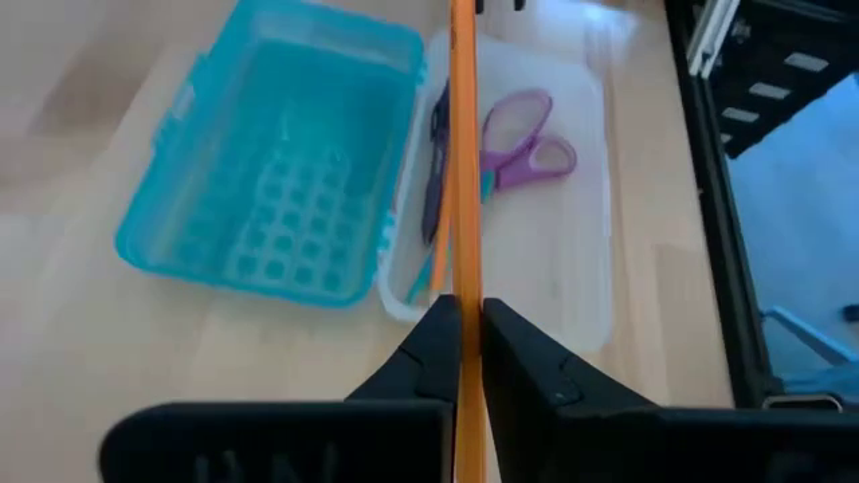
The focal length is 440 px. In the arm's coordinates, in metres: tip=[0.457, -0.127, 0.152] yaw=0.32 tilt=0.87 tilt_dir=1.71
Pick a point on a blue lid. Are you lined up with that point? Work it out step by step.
Blue lid: pixel (261, 203)
Going straight down, the gripper lands at: (398, 409)
Offset right in the image ≈ -0.092 m
Offset up in the image ≈ 0.119 m
Image right, in the arm's axes = (cos(yaw), sin(yaw)) = (cos(0.32), sin(0.32)) = (0.949, 0.315)
Image up, in the arm's axes = (-sin(yaw), cos(yaw)) = (-0.315, 0.949)
Move = offset right · image right + offset up · image up = -0.092 · (0.949, 0.315) + 0.119 · (-0.315, 0.949) = (-0.125, 0.084) m
New position = tip + move = (0.457, -0.127) + (-0.125, 0.084) = (0.332, -0.043) m
Distance to move = √((-0.125)² + 0.084²) = 0.151 m
Lined up (within 0.02 m)? 0.151 ≥ 0.02, so no
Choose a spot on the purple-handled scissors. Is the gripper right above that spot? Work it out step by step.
Purple-handled scissors: pixel (529, 156)
Going straight down, the gripper lands at: (398, 409)
Offset right in the image ≈ 0.092 m
Offset up in the image ≈ 0.181 m
Image right, in the arm's axes = (cos(yaw), sin(yaw)) = (cos(0.32), sin(0.32)) = (0.949, 0.315)
Image up, in the arm's axes = (-sin(yaw), cos(yaw)) = (-0.315, 0.949)
Move = offset right · image right + offset up · image up = 0.092 · (0.949, 0.315) + 0.181 · (-0.315, 0.949) = (0.030, 0.201) m
New position = tip + move = (0.457, -0.127) + (0.030, 0.201) = (0.487, 0.074) m
Distance to move = √(0.030² + 0.201²) = 0.203 m
Lined up (within 0.02 m)? 0.203 ≥ 0.02, so no
